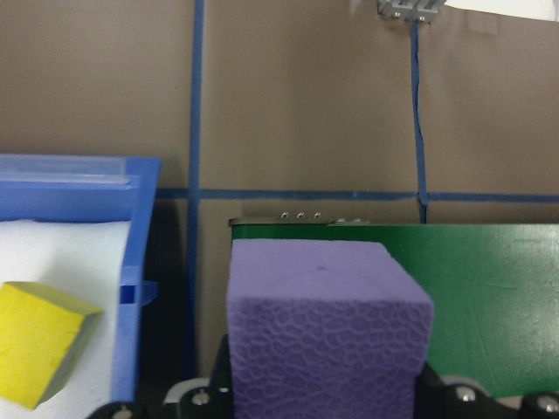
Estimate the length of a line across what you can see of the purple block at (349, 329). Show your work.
Actual span ≈ 6.1 cm
Endpoints: (229, 329), (431, 329)
Apparent span = 431 - 229 = 202 px
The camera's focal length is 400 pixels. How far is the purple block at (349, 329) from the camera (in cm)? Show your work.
Depth = focal length * actual span / apparent span = 400 * 6.1 / 202 = 12.1 cm
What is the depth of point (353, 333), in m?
0.122
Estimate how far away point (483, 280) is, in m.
0.370
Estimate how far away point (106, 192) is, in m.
0.316
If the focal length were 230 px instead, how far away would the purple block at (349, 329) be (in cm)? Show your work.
Depth = focal length * actual span / apparent span = 230 * 6.1 / 202 = 6.9 cm
